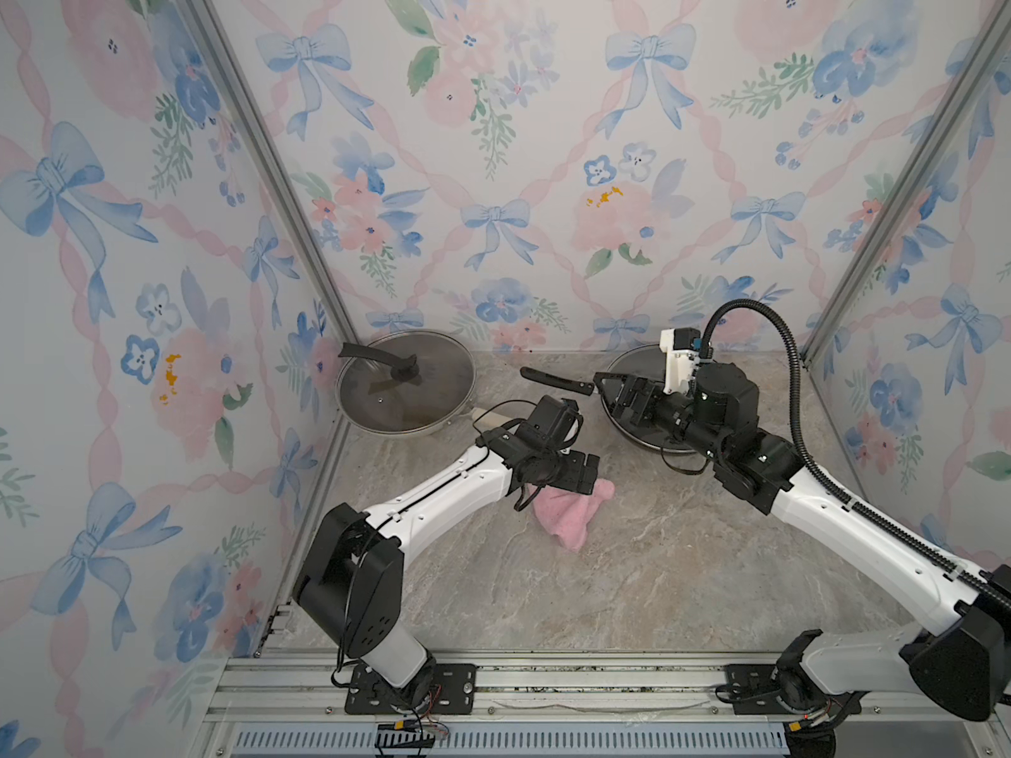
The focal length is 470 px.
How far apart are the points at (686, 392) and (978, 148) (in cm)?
65.6
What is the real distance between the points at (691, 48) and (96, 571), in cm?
110.0
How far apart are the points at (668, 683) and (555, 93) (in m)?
1.015
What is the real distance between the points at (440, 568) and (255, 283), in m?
0.622
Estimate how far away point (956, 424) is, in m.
0.804
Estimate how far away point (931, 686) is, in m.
0.453
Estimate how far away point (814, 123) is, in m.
0.846
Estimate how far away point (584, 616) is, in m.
0.835
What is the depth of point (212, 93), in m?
0.753
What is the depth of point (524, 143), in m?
0.876
